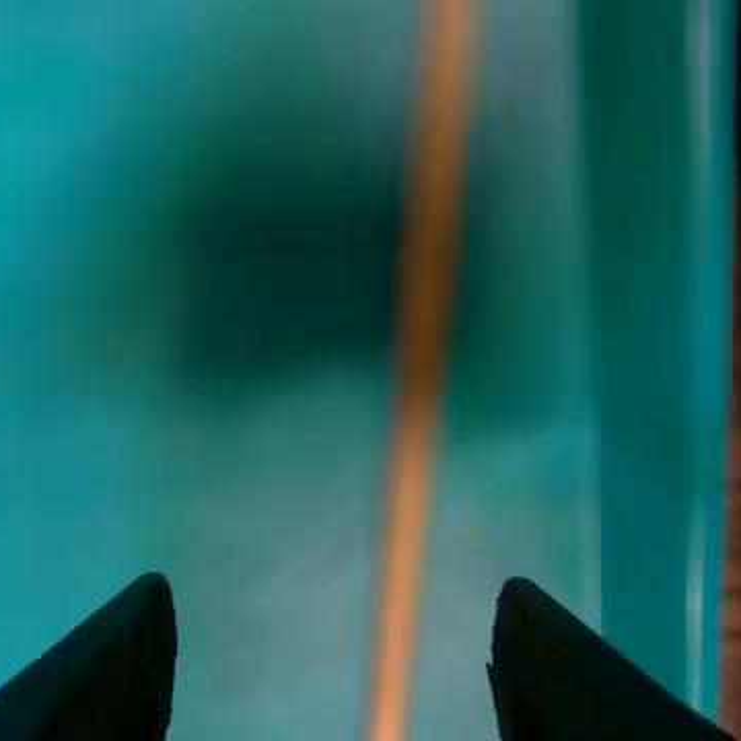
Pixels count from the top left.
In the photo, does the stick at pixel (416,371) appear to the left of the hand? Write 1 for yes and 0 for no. 0
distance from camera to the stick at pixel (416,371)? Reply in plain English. Looks like 125 millimetres.
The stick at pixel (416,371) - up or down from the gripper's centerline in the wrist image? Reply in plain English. Shift up.
